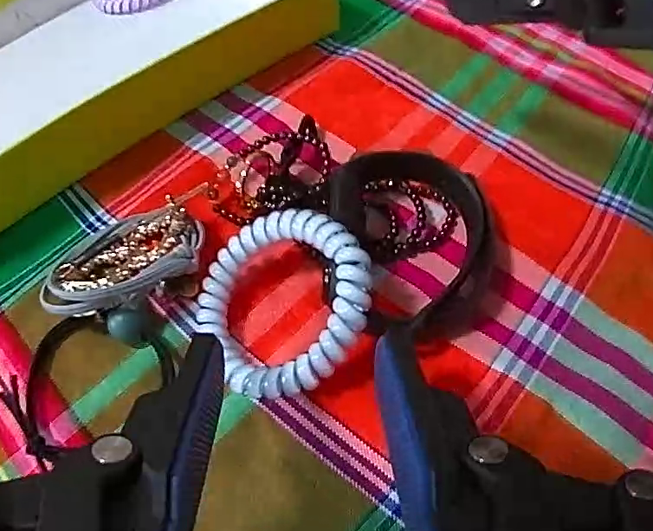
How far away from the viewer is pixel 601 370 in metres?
0.150

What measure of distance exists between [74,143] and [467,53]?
0.183 metres

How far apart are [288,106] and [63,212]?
101 mm

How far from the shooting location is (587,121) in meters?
0.213

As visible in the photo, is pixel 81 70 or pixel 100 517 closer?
pixel 100 517

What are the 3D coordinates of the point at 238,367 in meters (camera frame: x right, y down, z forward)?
(-0.024, 0.029, 0.145)

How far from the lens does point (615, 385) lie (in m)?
0.147

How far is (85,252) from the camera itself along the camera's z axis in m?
0.165

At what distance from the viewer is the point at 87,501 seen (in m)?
0.066

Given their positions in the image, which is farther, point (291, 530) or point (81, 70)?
point (81, 70)

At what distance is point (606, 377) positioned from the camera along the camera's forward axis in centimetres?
14.9

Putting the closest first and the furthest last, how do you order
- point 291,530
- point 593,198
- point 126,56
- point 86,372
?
point 291,530 < point 86,372 < point 593,198 < point 126,56

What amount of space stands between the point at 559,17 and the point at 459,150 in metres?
0.079

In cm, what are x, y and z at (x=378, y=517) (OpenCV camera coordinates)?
(1.4, 6.6, 12.8)

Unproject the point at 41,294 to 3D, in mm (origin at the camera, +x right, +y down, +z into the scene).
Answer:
(-89, 11, 151)

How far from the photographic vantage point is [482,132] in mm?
209

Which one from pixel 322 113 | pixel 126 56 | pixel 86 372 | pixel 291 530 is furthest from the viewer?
pixel 126 56

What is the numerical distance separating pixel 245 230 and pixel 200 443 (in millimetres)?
78

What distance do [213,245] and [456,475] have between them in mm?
121

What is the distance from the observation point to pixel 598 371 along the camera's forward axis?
0.492 feet

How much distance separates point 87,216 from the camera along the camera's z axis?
0.604 ft

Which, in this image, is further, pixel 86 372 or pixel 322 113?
pixel 322 113

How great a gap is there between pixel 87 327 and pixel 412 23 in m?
0.211
